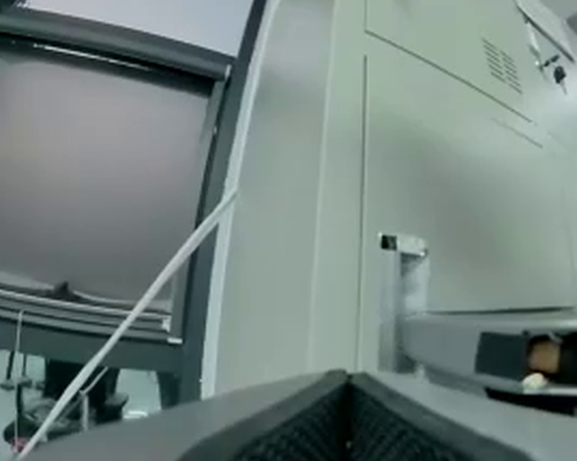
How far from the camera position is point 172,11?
1077mm

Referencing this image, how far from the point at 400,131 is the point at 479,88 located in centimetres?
14.9

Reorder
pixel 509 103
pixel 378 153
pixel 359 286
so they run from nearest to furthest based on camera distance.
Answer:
1. pixel 359 286
2. pixel 378 153
3. pixel 509 103

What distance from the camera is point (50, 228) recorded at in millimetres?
857

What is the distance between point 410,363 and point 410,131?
6.71 inches

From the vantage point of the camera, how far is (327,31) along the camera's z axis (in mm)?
241

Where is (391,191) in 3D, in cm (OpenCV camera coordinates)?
(7.0, -2.7, 21.3)

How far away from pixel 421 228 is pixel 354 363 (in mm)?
104

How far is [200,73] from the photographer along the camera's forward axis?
0.959 meters

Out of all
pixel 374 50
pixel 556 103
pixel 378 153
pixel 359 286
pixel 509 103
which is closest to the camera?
pixel 359 286

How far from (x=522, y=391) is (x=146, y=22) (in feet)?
4.549

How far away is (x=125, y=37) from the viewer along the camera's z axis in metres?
0.871

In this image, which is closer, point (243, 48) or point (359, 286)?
point (359, 286)

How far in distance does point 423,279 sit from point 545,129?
315 millimetres

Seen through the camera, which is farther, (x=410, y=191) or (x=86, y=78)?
(x=86, y=78)

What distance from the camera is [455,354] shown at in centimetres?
12.7

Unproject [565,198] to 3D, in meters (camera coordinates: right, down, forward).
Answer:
(0.335, -0.037, 0.306)

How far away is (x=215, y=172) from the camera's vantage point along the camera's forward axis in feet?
2.983

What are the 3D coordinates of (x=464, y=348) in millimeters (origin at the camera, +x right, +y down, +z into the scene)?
(74, 53, 123)

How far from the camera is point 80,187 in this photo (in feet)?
2.906

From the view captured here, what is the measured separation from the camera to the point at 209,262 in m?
0.838

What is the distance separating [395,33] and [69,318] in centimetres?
89.3

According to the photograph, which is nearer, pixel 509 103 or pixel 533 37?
pixel 509 103
